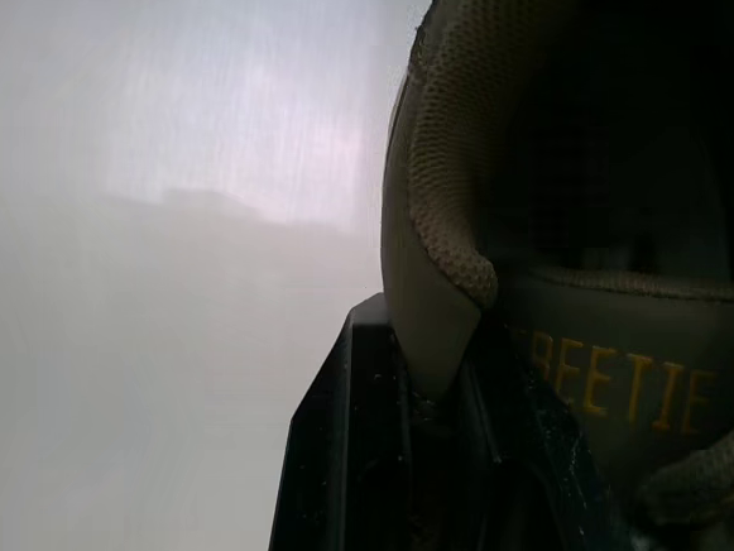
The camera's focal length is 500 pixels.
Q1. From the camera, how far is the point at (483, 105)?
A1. ~6.1 centimeters.

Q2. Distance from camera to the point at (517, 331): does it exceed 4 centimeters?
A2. Yep.

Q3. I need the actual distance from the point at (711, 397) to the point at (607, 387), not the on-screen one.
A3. ~1.3 centimeters.

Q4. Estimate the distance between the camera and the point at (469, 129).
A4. ~6.2 centimeters.

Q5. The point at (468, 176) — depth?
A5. ~6.5 centimeters.

